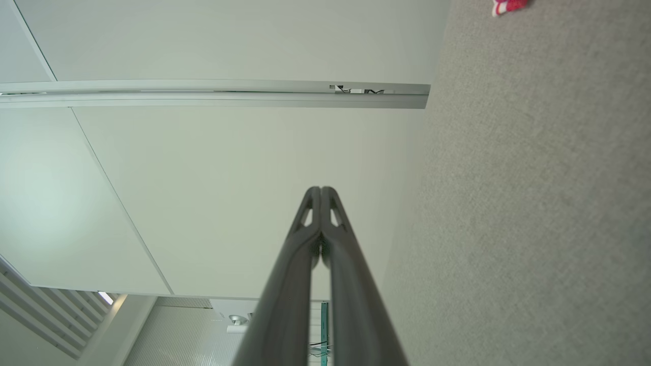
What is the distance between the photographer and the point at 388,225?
3.021ft

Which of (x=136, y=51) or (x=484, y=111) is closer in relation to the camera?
(x=484, y=111)

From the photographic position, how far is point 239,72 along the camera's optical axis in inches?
24.76

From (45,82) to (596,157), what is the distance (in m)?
1.077

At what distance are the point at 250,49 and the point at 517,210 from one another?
625 millimetres

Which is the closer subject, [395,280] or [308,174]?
[395,280]

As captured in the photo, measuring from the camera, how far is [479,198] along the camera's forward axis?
0.219 m

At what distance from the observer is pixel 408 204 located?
1.402 ft

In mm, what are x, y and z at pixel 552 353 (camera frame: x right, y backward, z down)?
(141, -144, 107)

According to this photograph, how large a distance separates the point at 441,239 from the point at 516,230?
0.394 feet

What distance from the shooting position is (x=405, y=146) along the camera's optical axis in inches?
28.95

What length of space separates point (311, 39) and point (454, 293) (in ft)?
1.903

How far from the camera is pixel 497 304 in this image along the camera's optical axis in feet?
0.632

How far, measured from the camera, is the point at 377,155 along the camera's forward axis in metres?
0.756

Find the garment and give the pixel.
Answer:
(510, 6)

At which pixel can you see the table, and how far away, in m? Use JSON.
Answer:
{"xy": [534, 203], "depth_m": 0.161}

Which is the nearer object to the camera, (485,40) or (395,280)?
(485,40)

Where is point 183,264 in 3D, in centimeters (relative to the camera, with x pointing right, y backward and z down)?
(-60.4, -106.5, 36.6)

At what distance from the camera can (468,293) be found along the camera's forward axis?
9.16 inches
